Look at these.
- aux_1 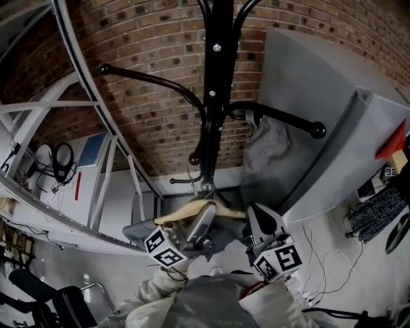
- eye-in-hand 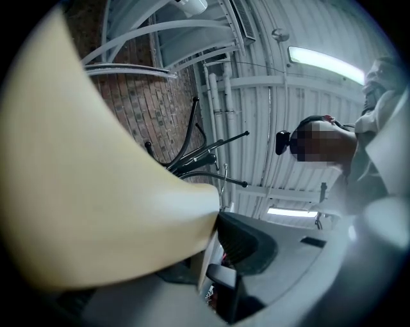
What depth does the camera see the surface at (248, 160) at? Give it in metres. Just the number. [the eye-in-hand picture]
1.78
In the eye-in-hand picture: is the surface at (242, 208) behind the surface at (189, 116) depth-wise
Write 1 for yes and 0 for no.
1
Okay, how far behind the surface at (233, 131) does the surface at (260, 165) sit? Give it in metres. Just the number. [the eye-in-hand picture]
0.49
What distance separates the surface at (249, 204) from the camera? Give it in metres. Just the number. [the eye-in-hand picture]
2.39
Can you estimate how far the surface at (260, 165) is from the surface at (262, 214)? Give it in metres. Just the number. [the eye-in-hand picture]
1.60
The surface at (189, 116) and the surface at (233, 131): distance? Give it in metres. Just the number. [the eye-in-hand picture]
0.61
